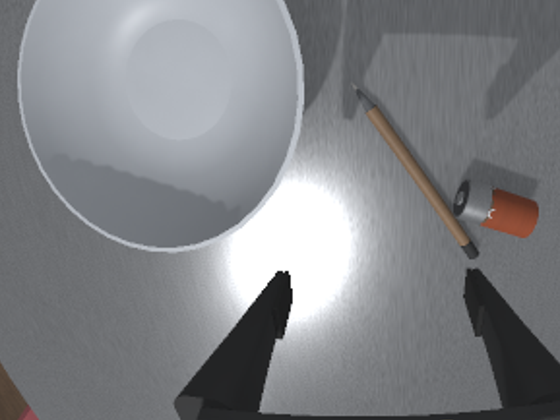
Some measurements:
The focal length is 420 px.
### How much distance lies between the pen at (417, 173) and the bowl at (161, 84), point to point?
~17.2 cm

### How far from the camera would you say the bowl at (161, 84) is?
I'd say 25.7 cm.

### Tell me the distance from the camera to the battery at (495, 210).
The depth is 22.4 cm.

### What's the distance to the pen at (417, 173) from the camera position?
The pen at (417, 173) sits about 24.2 cm away.

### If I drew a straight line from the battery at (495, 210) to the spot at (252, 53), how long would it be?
My estimate is 17.1 cm.

